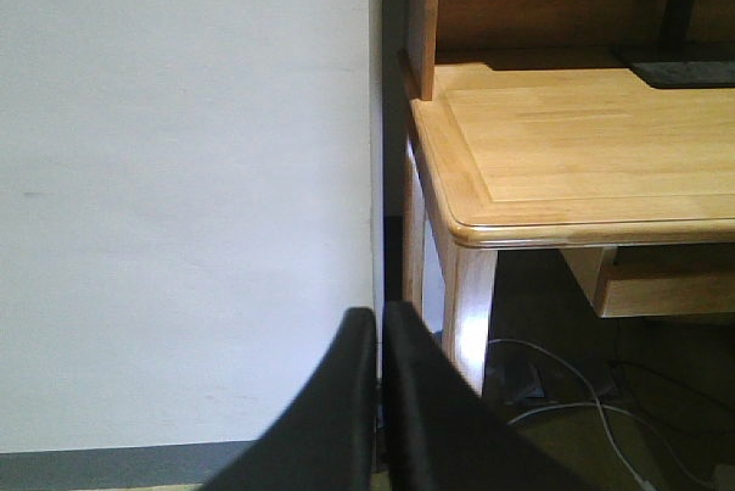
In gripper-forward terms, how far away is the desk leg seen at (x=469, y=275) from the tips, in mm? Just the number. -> 389
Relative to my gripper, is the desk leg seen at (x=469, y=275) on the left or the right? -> right
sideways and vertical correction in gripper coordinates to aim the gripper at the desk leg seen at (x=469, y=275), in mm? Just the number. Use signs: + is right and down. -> [92, 201]
